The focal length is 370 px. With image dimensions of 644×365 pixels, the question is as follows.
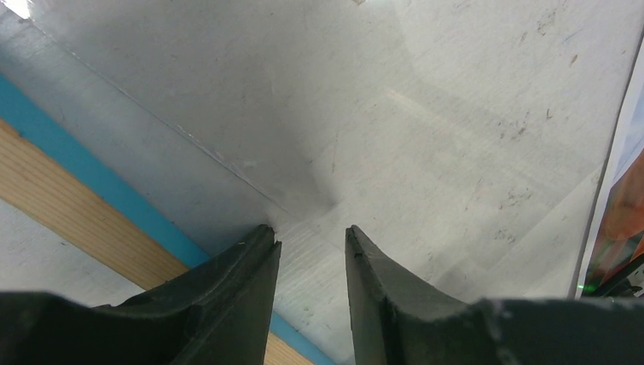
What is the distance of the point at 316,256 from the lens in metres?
0.17

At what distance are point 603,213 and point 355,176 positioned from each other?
27.4cm

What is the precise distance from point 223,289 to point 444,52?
0.12 meters

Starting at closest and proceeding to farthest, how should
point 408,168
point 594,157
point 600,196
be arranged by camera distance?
1. point 408,168
2. point 594,157
3. point 600,196

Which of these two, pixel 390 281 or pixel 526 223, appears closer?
pixel 390 281

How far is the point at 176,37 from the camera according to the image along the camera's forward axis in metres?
0.10

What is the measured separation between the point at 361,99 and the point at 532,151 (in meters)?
0.13

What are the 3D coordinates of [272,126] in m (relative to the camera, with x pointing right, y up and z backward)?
(-0.017, 0.019, -0.127)

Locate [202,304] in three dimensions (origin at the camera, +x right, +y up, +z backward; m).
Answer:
(-0.023, -0.023, -0.069)

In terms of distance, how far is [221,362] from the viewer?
0.08m

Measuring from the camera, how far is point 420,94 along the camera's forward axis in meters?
0.15

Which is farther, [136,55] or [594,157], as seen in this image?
[594,157]

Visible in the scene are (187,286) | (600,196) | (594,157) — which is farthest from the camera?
(600,196)

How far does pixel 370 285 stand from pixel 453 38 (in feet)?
0.35

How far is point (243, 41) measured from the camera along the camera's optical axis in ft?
0.36

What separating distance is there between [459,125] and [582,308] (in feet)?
0.49

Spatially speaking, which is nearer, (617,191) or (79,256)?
(79,256)

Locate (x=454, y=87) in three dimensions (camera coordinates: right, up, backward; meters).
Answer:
(0.056, 0.040, -0.157)

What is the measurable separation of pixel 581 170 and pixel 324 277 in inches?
7.75

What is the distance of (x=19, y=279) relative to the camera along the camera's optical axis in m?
0.11

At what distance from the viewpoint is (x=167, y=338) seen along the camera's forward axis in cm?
5.2

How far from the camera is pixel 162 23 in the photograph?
0.10m

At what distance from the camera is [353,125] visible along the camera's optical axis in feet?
0.47
